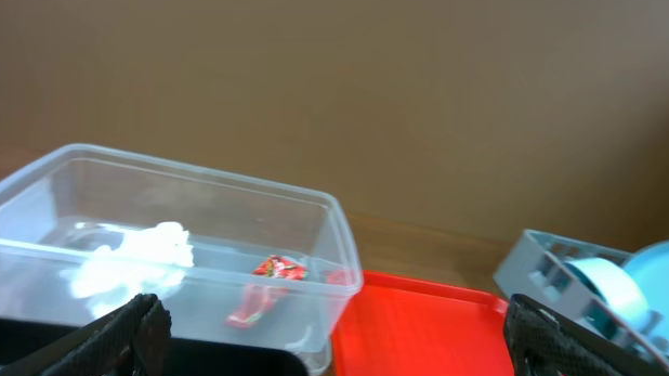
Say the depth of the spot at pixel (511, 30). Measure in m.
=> ~0.582m
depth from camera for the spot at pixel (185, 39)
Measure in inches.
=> ~20.4in
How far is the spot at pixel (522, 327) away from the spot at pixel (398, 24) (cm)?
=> ~55.5cm
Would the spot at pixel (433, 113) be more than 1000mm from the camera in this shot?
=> No
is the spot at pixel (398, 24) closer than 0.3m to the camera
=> No
